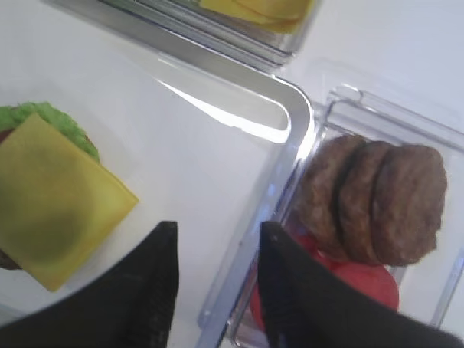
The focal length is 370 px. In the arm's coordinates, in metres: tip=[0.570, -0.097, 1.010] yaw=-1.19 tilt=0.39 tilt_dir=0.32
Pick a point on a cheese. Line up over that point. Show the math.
Cheese: pixel (49, 203)
Where the gripper would land: (213, 215)
Error right in the picture ≈ -0.109 m
Error up in the picture ≈ 0.013 m
Picture right, in the arm's axes = (cos(yaw), sin(yaw)) = (cos(-1.19), sin(-1.19)) = (0.372, -0.928)
Picture up, in the arm's axes = (-sin(yaw), cos(yaw)) = (0.928, 0.372)
Move = error right · picture right + error up · picture up = -0.109 · (0.372, -0.928) + 0.013 · (0.928, 0.372) = (-0.028, 0.106) m
New position = tip + move = (0.570, -0.097) + (-0.028, 0.106) = (0.542, 0.009) m
Distance to move = √((-0.028)² + 0.106²) = 0.110 m
Lined up already (within 0.02 m)? 0.110 ≥ 0.02, so no
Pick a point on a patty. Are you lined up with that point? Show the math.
Patty: pixel (410, 189)
Where the gripper would land: (213, 215)
Error right in the picture ≈ 0.135 m
Error up in the picture ≈ 0.023 m
Picture right, in the arm's axes = (cos(yaw), sin(yaw)) = (cos(-1.19), sin(-1.19)) = (0.372, -0.928)
Picture up, in the arm's axes = (-sin(yaw), cos(yaw)) = (0.928, 0.372)
Move = error right · picture right + error up · picture up = 0.135 · (0.372, -0.928) + 0.023 · (0.928, 0.372) = (0.072, -0.117) m
New position = tip + move = (0.570, -0.097) + (0.072, -0.117) = (0.642, -0.214) m
Distance to move = √(0.072² + (-0.117)²) = 0.137 m
Lined up (within 0.02 m)? 0.137 ≥ 0.02, so no
